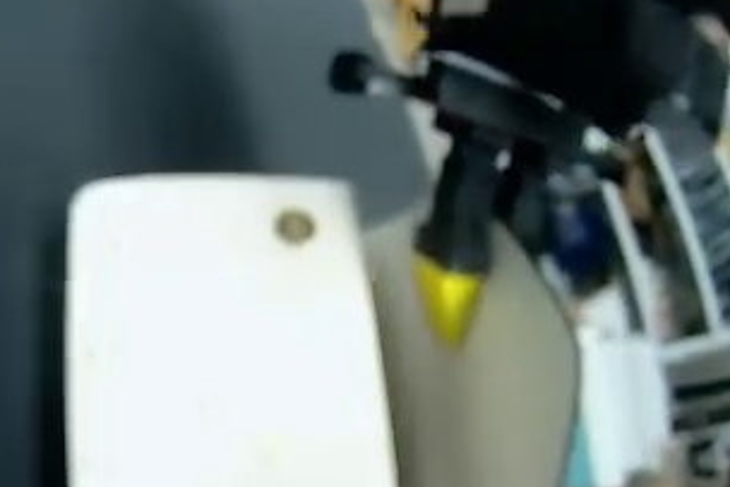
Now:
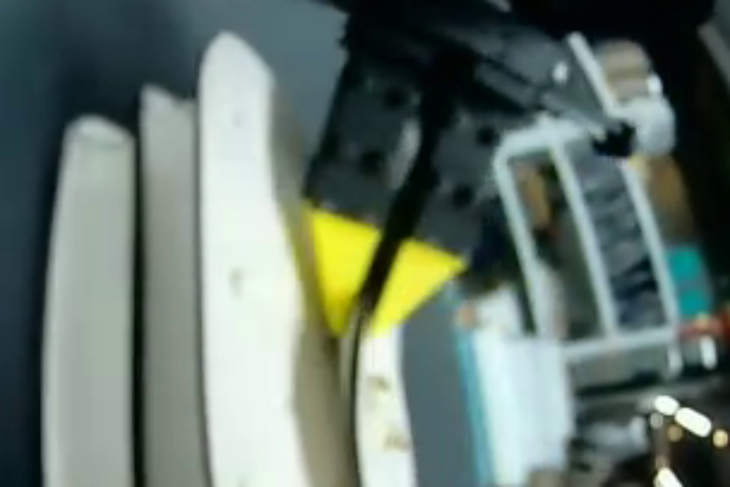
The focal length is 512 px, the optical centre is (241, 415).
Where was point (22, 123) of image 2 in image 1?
[13, 224]
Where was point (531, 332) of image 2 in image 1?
[638, 330]
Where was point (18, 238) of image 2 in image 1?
[11, 298]
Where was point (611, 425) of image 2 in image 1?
out of view
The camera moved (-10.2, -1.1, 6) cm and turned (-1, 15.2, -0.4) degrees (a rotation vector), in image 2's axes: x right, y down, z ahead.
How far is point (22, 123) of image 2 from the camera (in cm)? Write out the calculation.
Same point in image 1: (13, 224)
Lens distortion: too large to triangulate
Estimated depth ≈ 12.7 cm
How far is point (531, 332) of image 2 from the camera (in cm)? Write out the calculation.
Same point in image 1: (638, 330)
Lens distortion: too large to triangulate
Estimated depth ≈ 228.4 cm
